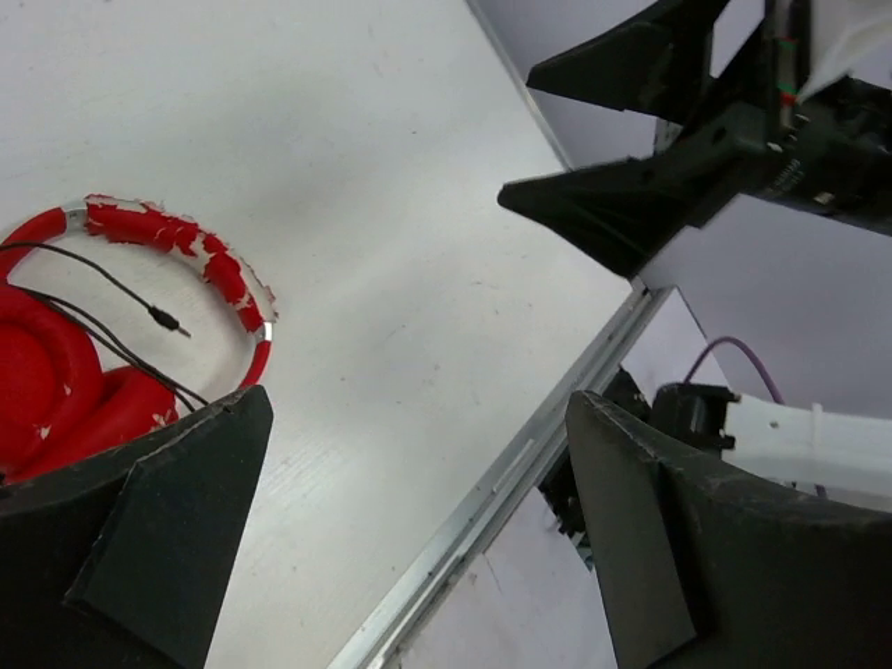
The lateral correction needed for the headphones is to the left.
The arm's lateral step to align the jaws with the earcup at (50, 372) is 7.6 inches to the left.
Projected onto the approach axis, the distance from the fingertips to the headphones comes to 2.5 inches.
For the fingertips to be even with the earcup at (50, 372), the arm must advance 3.2 inches.
